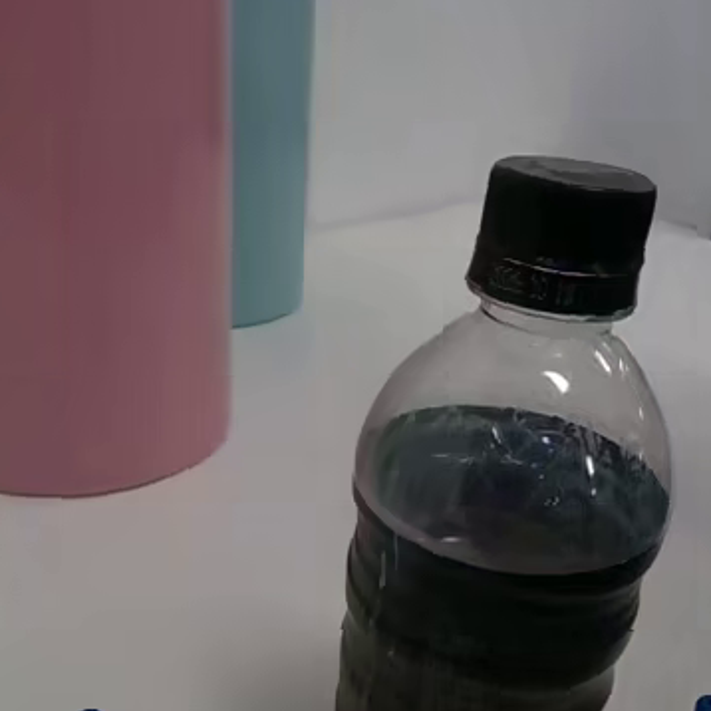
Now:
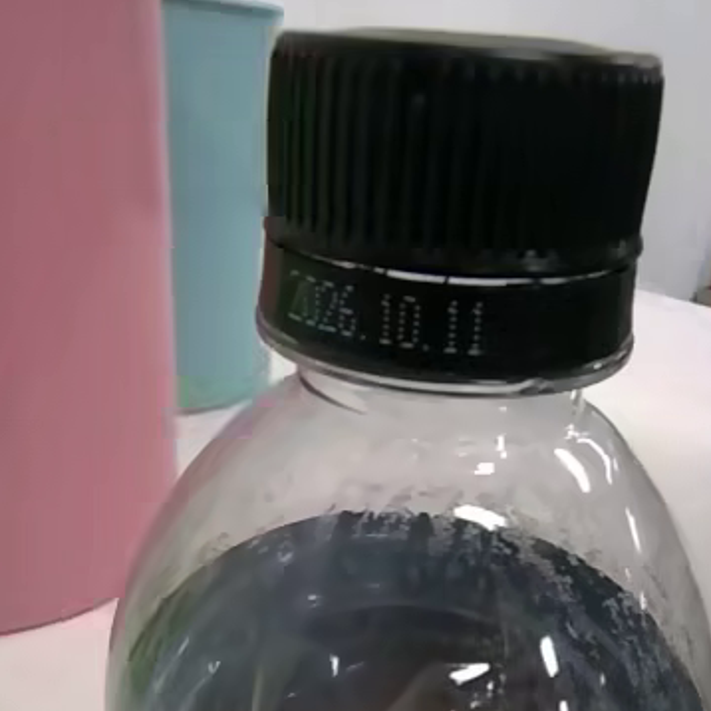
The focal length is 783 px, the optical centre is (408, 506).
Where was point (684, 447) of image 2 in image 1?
[675, 369]
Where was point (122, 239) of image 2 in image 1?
[192, 167]
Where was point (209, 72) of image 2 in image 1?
[255, 13]
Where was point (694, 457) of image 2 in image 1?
[682, 378]
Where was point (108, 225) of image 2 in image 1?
[182, 156]
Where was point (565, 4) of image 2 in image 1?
out of view
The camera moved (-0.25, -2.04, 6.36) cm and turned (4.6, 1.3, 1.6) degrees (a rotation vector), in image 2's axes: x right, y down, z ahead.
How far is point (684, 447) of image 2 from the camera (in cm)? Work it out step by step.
Match in image 1: (675, 369)
Lens distortion: small
With the camera's turn undone = (675, 369) rotated by (-4.6, -1.3, -1.6) degrees = (650, 427)
Disparity in x = 650 − 684 = -34 px
Pixels from centre = 650 − 408 = 242 px
Depth = (focal length × move right − pixels from centre × move ahead) ÷ disparity = (783 × (-0.25) − 242 × 6.36) ÷ (-34) = (-195.75 − 1539.12) ÷ (-34) = -1734.87 ÷ (-34) = 51.0 cm
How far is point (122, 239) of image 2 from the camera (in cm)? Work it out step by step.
Match in image 1: (192, 167)
Lens distortion: small
With the camera's turn undone = (192, 167) rotated by (-4.6, -1.3, -1.6) degrees = (171, 244)
Disparity in x = 171 − 122 = 49 px
Pixels from centre = 171 − 408 = -237 px
Depth = (focal length × move right − pixels from centre × move ahead) ÷ disparity = (783 × (-0.25) − (-237) × 6.36) ÷ 49 = (-195.75 − (-1507.32)) ÷ 49 = 1311.57 ÷ 49 = 26.8 cm
